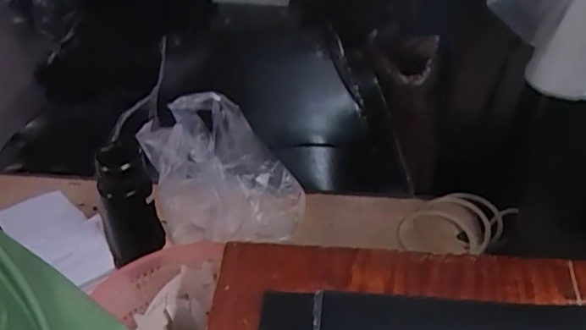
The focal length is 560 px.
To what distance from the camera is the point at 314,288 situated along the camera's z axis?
55.2 centimetres

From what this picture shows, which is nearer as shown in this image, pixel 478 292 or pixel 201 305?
pixel 478 292

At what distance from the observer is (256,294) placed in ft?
1.80

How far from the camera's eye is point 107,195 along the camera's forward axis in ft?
2.64

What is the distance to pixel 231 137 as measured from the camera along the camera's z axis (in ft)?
3.29

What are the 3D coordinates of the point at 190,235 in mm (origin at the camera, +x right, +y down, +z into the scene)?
(-178, 123, 969)

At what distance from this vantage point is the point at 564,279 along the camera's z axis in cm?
55.3

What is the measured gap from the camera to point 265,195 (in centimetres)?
100.7

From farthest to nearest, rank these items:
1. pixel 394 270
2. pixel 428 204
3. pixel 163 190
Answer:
pixel 428 204, pixel 163 190, pixel 394 270

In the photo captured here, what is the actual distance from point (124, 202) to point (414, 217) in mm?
495

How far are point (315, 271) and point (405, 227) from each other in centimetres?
45.4

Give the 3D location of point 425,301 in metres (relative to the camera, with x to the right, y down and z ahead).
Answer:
(0.130, 0.134, 0.543)

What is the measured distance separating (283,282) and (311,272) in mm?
31

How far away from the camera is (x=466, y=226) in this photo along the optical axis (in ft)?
3.20

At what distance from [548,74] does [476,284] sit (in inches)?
9.59

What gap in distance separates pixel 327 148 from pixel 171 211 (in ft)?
1.80

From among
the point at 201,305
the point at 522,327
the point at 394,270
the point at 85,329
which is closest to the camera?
the point at 85,329

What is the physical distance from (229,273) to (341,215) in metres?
0.47

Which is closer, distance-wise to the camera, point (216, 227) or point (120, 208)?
point (120, 208)

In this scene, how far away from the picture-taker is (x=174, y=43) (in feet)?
6.94

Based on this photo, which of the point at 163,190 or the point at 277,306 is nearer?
the point at 277,306

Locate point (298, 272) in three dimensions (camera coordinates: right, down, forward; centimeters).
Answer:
(0.6, 10.9, 56.3)

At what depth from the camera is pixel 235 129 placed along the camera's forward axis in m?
0.99
